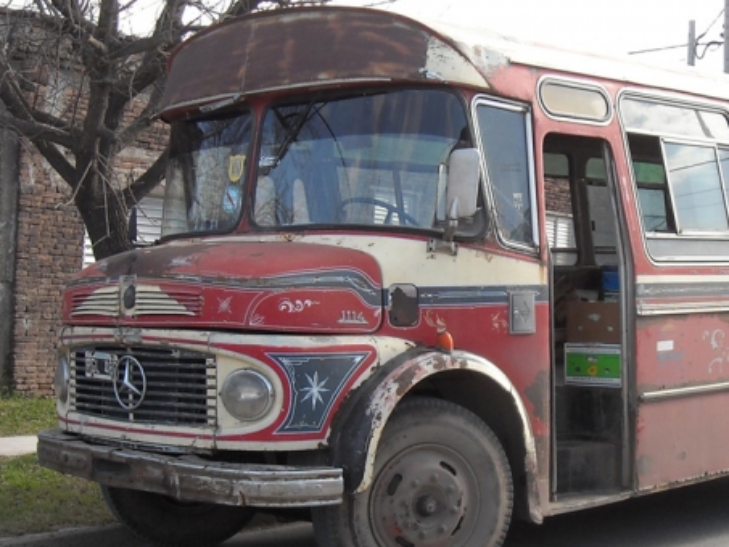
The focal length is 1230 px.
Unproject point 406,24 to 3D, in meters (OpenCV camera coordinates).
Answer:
(0.22, -1.30, 6.39)

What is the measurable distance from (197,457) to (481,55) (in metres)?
2.55

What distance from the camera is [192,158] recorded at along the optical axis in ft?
23.9

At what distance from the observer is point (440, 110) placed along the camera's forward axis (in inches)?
251

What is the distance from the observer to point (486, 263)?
6407 millimetres

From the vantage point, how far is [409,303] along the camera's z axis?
20.0 feet

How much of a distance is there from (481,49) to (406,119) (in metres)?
0.59

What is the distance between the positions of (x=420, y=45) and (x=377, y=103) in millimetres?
376

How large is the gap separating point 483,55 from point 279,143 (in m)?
1.19

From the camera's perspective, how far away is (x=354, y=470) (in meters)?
5.72

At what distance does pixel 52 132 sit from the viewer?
883 centimetres

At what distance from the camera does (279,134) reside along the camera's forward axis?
6.66m

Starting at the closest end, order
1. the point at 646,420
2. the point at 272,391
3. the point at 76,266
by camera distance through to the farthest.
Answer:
1. the point at 272,391
2. the point at 646,420
3. the point at 76,266

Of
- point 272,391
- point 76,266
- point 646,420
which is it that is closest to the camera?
point 272,391

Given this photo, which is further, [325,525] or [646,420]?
[646,420]

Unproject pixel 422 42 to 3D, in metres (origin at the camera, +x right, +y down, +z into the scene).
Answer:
(0.30, -1.20, 6.35)

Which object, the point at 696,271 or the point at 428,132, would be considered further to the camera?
the point at 696,271

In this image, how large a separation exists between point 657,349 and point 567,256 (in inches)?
33.8

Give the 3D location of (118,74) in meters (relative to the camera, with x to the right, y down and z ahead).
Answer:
(-1.75, -1.41, 8.88)

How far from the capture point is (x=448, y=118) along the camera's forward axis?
6.37m

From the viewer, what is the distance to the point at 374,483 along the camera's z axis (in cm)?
595

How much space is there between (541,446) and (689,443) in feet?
4.52

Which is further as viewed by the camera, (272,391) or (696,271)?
(696,271)
